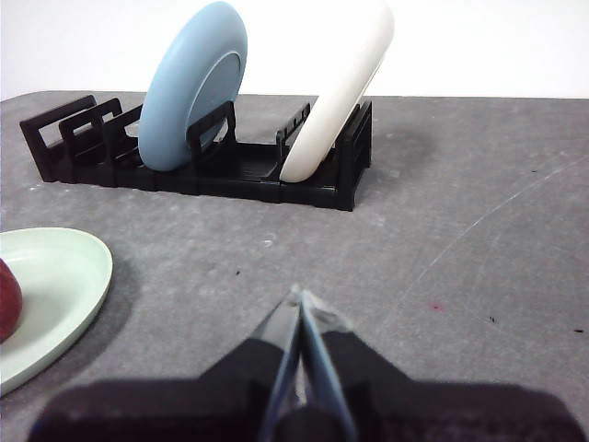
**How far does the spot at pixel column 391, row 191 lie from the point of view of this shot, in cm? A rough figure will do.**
45

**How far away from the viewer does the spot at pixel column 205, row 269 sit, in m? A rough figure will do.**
0.35

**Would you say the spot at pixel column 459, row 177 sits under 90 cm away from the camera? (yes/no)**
Yes.

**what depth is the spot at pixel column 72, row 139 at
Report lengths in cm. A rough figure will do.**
51

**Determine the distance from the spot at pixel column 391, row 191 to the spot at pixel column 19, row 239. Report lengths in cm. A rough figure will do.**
36

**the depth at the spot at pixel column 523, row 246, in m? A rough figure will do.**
0.35

